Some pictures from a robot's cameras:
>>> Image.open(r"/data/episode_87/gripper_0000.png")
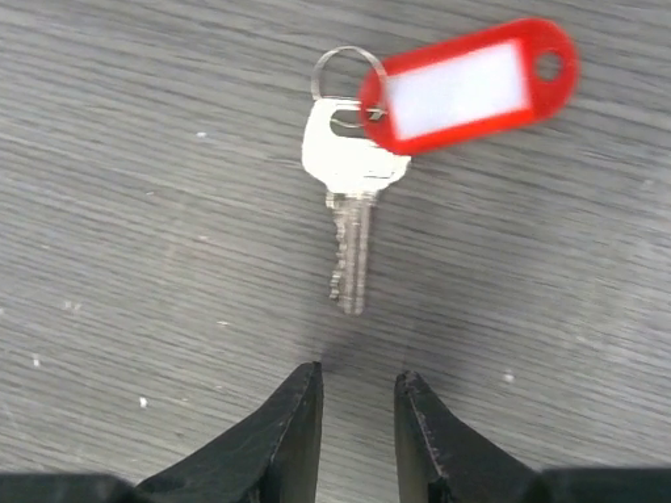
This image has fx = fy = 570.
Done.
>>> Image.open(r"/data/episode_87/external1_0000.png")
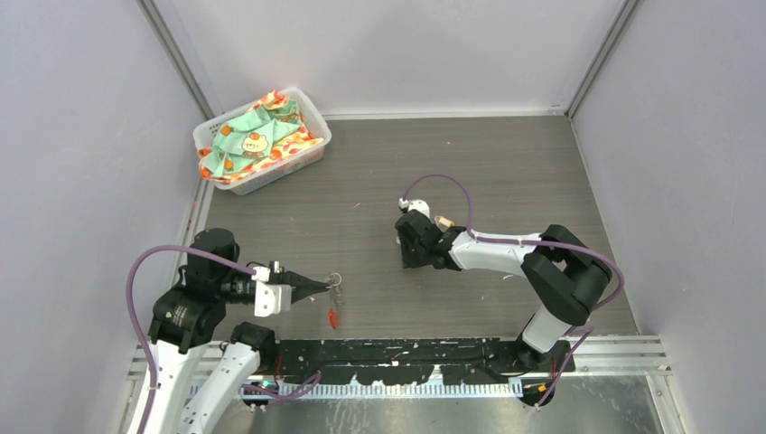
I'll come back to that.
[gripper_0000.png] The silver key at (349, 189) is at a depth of 13.7 cm.
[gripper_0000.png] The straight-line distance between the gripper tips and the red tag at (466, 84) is 7.7 cm.
